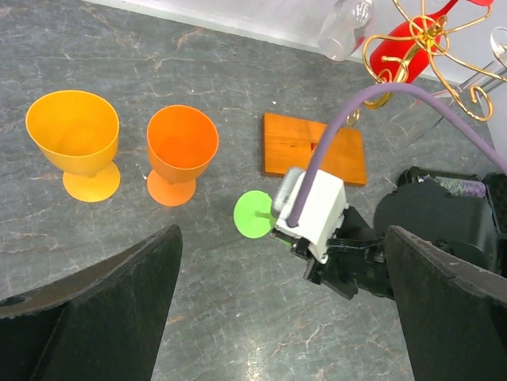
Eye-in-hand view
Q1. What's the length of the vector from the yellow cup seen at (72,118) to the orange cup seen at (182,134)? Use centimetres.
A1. roughly 12.6cm

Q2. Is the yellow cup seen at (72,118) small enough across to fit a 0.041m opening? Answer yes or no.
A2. No.

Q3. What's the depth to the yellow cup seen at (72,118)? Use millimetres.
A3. Estimated at 401mm.

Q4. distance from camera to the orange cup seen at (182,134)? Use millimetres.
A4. It's roughly 455mm from the lens.

